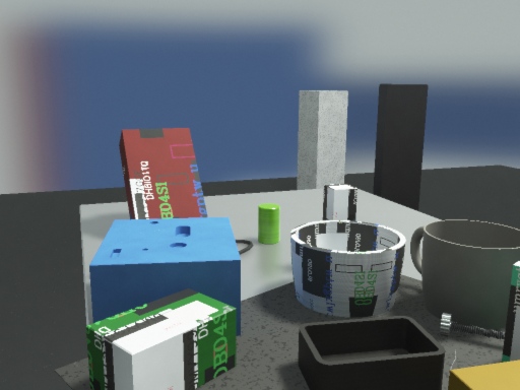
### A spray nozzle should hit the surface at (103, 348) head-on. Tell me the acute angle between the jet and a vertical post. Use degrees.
90 degrees.

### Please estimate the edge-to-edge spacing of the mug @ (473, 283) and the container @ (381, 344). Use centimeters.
7.0 centimeters.

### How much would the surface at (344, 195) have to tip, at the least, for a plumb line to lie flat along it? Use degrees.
0 degrees.

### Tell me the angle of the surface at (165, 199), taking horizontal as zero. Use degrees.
53 degrees.

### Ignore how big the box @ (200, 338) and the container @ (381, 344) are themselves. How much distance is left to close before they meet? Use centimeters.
4.7 centimeters.

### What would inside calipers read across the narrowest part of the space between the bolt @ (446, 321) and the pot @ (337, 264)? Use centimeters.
5.1 centimeters.

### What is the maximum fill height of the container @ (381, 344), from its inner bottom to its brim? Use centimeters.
2.6 centimeters.

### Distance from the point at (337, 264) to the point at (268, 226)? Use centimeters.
23.0 centimeters.

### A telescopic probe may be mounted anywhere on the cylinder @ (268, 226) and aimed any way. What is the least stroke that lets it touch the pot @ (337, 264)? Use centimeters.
12.7 centimeters.

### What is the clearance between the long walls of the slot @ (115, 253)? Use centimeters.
0.7 centimeters.

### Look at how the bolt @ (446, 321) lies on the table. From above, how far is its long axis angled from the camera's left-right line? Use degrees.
26 degrees.

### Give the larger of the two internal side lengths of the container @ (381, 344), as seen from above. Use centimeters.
8.4 centimeters.

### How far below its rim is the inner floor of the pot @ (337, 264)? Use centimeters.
6.0 centimeters.

